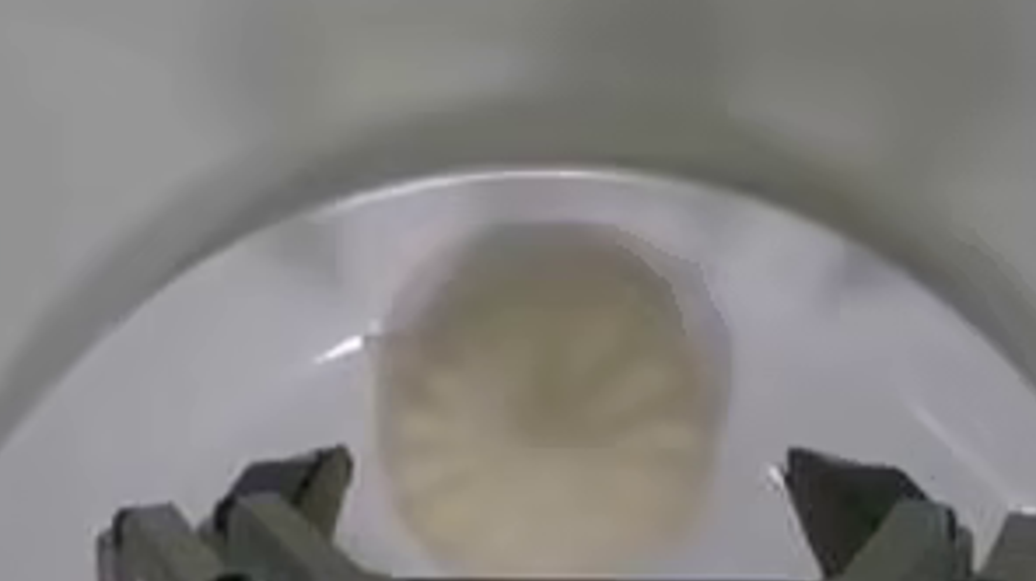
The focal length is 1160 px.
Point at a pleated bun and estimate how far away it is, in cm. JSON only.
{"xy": [551, 376], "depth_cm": 29.2}
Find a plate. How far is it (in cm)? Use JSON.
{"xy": [54, 463], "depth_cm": 27.7}
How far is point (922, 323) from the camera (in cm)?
29.1
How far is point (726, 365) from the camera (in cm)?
29.5
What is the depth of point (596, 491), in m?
0.29
